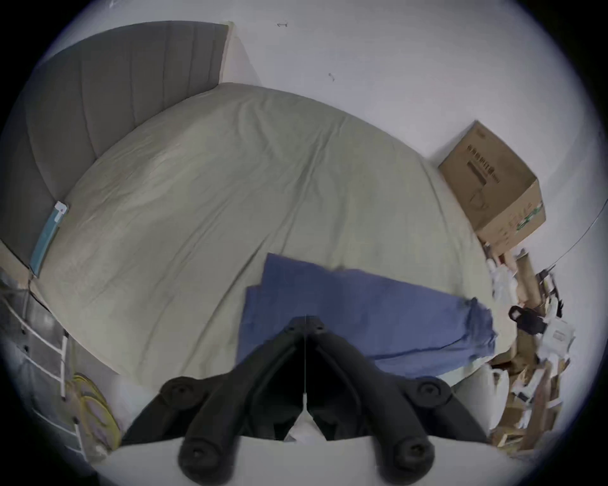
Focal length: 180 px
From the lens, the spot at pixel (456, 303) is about 12.6 inches away.
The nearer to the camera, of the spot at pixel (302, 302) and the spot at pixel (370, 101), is the spot at pixel (302, 302).
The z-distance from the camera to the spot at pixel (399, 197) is 17.9 inches.
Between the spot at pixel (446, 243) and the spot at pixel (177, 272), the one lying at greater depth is the spot at pixel (446, 243).
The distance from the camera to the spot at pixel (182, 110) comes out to 15.3 inches.
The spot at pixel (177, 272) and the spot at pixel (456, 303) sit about 21.8 inches from each other.
